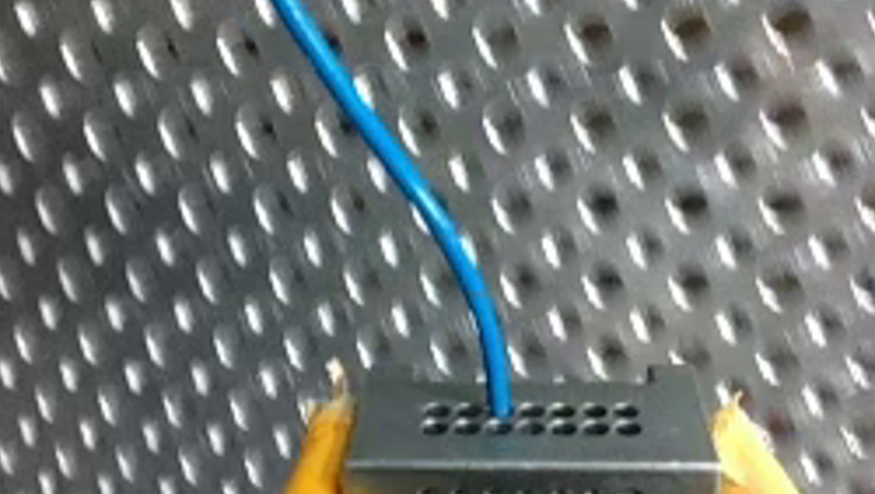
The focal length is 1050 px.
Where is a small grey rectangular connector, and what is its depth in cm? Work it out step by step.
Location: (579, 474)
Endpoints: (348, 458), (715, 458)
Apparent size = 715 - 348 = 367 px
Real size ≈ 4.3 cm
Distance = focal length × real size / apparent size = 1050 × 4.3 / 367 = 12.3 cm
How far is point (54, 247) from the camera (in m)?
0.276
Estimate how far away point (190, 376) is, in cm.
28.7
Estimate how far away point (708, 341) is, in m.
0.249
